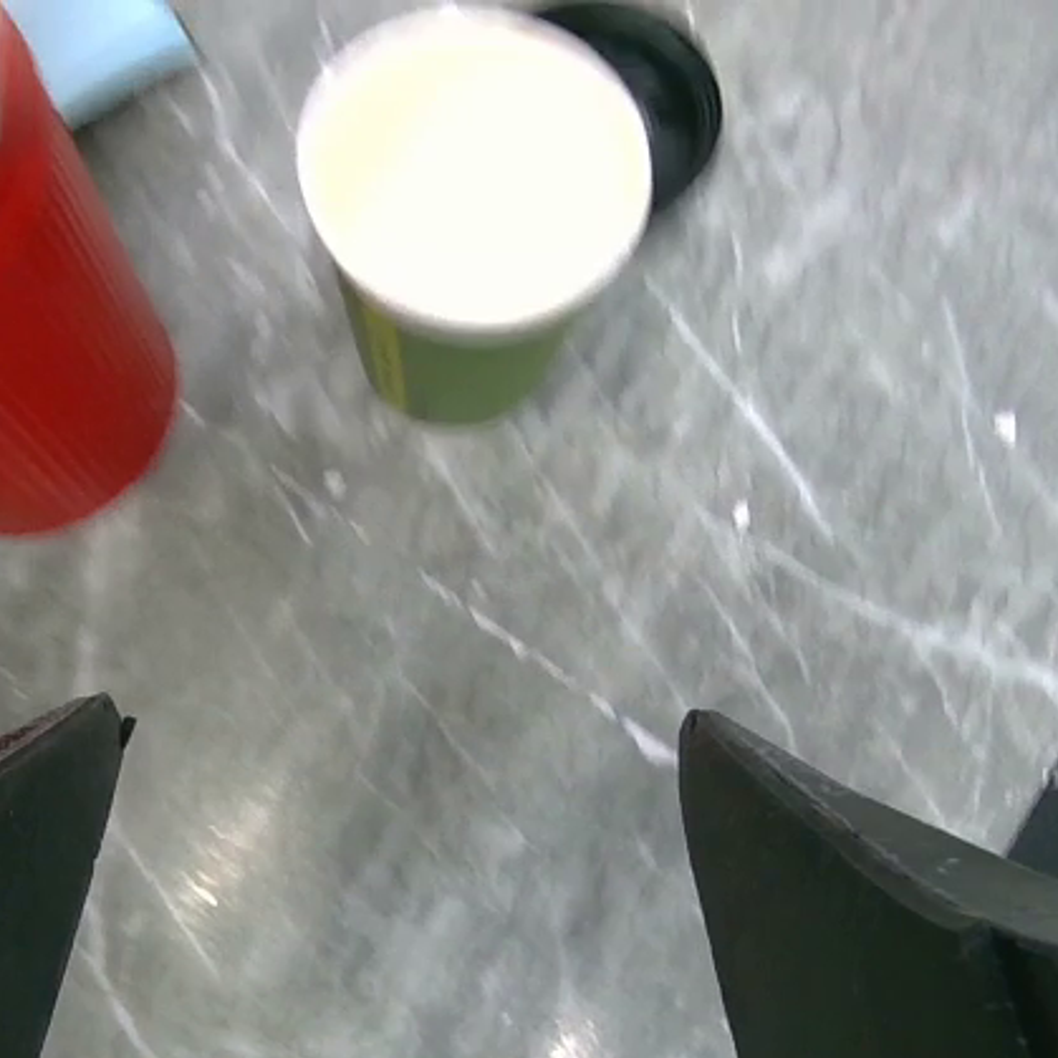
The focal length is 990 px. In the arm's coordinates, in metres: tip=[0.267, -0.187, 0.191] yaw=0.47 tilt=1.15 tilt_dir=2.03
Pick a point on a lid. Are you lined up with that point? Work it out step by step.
Lid: at (657, 61)
Spot straight below the gripper: (406, 810)
Error right in the image ~ 0.089 m
Error up in the image ~ 0.275 m
Image right, in the arm's axes = (cos(yaw), sin(yaw)) = (cos(0.47), sin(0.47)) = (0.892, 0.453)
Image up, in the arm's axes = (-sin(yaw), cos(yaw)) = (-0.453, 0.892)
Move = error right * image right + error up * image up = 0.089 * (0.892, 0.453) + 0.275 * (-0.453, 0.892) = (-0.045, 0.286) m
Target = tip + move = (0.267, -0.187) + (-0.045, 0.286) = (0.222, 0.099) m
Distance to move = sqrt((-0.045)**2 + 0.286**2) = 0.290 m
Lined up (within 0.02 m)? 0.290 >= 0.02, so no
